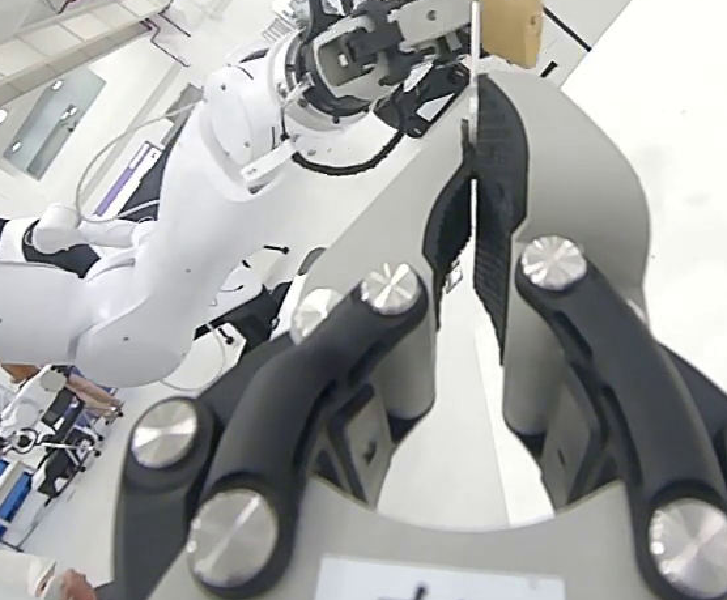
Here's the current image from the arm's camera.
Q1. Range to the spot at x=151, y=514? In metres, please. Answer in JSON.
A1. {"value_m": 0.074}

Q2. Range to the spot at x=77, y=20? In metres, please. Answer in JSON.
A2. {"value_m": 5.861}

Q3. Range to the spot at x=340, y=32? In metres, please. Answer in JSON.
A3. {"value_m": 0.350}

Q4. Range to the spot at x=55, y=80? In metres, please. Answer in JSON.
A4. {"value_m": 5.824}

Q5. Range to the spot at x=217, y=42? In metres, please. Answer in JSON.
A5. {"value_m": 5.841}

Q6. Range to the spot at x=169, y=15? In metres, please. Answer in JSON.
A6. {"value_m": 5.739}

